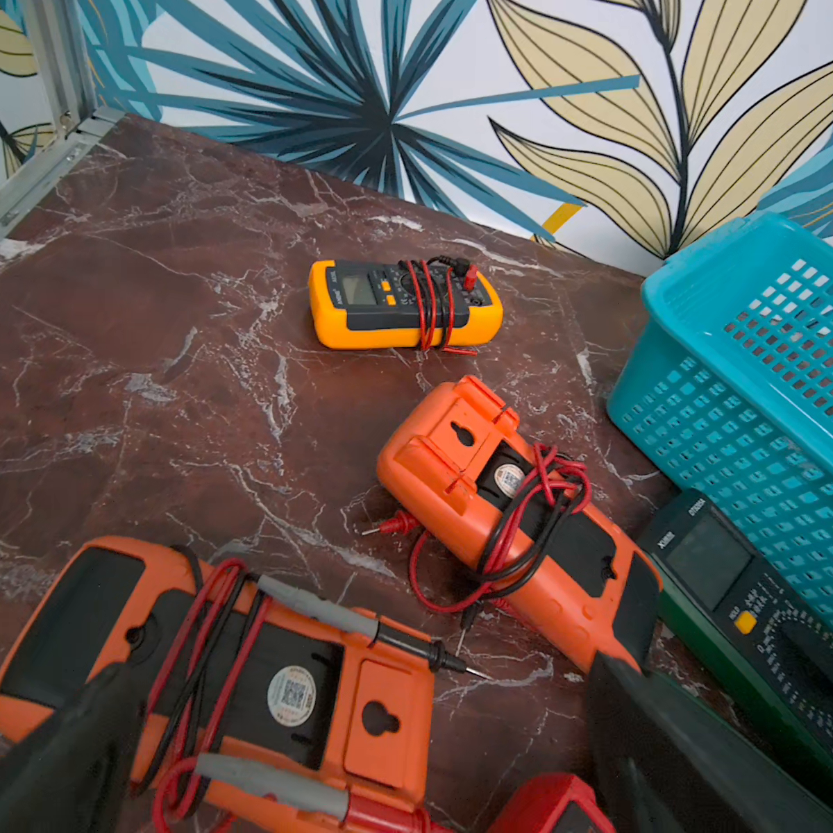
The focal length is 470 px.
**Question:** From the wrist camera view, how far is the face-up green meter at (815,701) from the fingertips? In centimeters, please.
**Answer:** I'd put it at 31.4 centimeters.

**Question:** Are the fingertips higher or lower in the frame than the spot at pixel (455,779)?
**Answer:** In the frame, the fingertips appear higher than the spot at pixel (455,779).

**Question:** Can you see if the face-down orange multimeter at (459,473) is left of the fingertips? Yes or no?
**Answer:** No

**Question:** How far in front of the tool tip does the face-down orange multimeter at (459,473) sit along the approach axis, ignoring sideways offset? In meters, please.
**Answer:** Close to 0.141 meters.

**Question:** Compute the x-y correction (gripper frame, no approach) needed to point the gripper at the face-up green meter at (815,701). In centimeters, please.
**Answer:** In the gripper frame, pointing the fingers straight at the face-up green meter at (815,701) calls for a shift of 25.0 centimeters to the right and 16.1 centimeters down.

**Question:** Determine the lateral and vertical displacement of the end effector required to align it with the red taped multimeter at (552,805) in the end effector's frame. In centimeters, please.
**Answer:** Aligning the claw with the red taped multimeter at (552,805) in the gripper frame takes 7.4 centimeters to the right and 12.3 centimeters down.

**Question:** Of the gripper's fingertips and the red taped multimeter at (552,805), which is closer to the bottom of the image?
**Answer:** The red taped multimeter at (552,805) is closer to the bottom edge than the gripper's fingertips.

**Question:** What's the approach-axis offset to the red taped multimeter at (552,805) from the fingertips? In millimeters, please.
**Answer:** 36 millimeters ahead.

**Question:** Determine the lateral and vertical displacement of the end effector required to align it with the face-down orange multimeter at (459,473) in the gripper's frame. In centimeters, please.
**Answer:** You'd move 5.0 centimeters to the right and 4.7 centimeters down.

